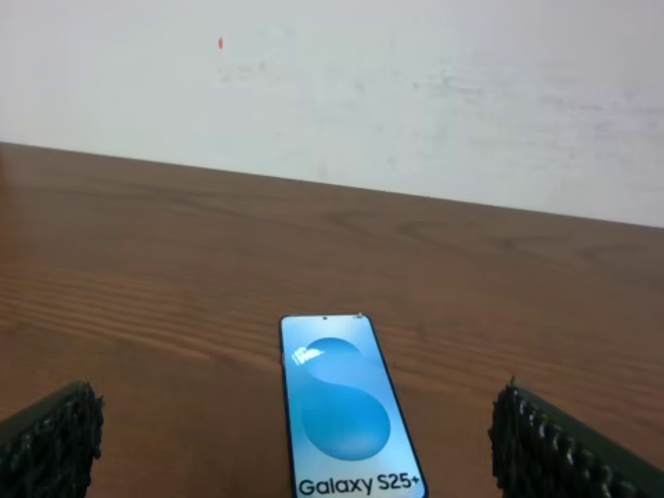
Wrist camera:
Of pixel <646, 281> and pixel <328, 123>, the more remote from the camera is pixel <328, 123>.
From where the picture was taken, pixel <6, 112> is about 24.0 in away.
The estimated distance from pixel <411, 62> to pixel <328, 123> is 4.8 in.
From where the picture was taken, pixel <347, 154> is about 23.6 in away.
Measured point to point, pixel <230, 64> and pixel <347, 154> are 7.4 in apart.
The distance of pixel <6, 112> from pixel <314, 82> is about 17.7 in.
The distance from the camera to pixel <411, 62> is 21.2 in.
